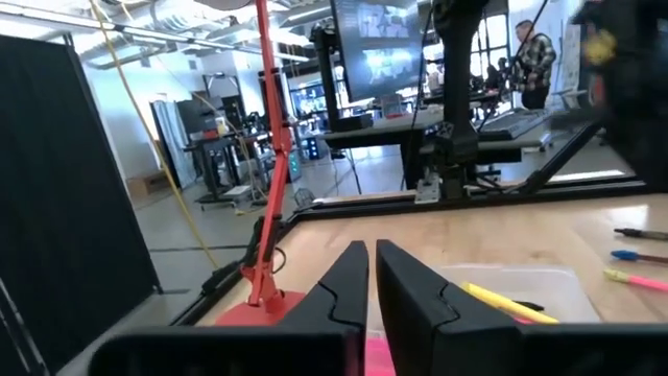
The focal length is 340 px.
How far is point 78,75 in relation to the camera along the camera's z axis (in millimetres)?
2160

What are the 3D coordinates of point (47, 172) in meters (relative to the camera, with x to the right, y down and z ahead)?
(-1.666, -0.107, 1.927)

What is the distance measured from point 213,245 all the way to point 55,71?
199.3cm

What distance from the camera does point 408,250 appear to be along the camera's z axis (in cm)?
59.1

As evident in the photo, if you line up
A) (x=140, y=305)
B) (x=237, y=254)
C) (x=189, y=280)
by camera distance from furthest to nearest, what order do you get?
(x=237, y=254), (x=189, y=280), (x=140, y=305)

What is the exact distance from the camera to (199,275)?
2876 millimetres

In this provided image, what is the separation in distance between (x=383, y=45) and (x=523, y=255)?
3.773ft

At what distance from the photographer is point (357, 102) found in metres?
1.288

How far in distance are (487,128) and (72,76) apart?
244.7cm

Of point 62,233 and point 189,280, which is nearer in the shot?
point 62,233

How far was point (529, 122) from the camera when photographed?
3.789 feet

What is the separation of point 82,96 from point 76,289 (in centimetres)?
122.5

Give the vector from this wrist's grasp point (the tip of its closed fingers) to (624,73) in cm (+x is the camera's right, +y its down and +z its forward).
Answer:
(29.1, -14.2, 24.0)

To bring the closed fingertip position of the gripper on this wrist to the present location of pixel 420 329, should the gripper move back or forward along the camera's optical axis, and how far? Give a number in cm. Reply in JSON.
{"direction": "back", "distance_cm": 4.3}

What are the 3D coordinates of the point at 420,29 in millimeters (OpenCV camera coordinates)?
(420, -814, 1694)

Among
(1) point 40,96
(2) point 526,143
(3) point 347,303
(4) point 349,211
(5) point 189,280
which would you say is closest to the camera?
(3) point 347,303

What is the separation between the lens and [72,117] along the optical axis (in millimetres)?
2095

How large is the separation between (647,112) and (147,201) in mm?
5879

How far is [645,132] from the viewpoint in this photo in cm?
34.8

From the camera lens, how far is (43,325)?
6.044 feet

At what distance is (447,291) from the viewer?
0.070m

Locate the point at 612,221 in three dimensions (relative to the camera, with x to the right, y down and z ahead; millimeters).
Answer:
(450, 50, 547)

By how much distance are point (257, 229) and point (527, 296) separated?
0.345m

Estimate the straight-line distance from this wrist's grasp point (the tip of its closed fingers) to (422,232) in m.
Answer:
0.570

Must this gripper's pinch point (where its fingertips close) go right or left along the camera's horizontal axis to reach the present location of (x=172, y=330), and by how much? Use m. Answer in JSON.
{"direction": "left", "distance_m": 0.028}

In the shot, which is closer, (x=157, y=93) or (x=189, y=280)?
(x=189, y=280)
